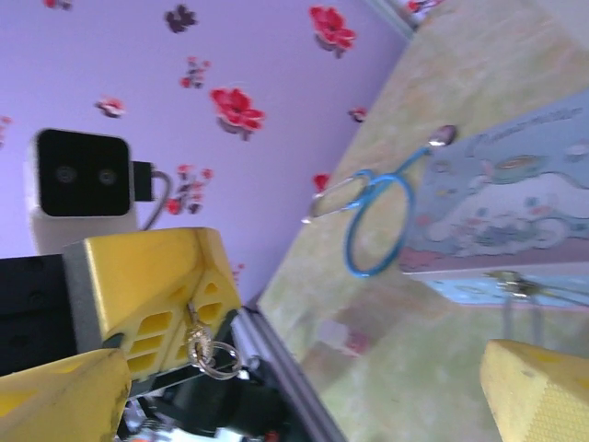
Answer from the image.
Camera distance of the spot at x=231, y=421? Round it.
The camera sees the spot at x=231, y=421 at a depth of 0.42m.
Does the gap between the lens and the spot at x=16, y=344 exceed 0.08m?
Yep
Is the spot at x=26, y=253 nearer to the point the photo was taken from than the spot at x=326, y=31?
Yep
In this picture, how far from the camera is the spot at x=432, y=76? Round it.
From the viewpoint of this photo, the spot at x=432, y=76 is 0.59m away.
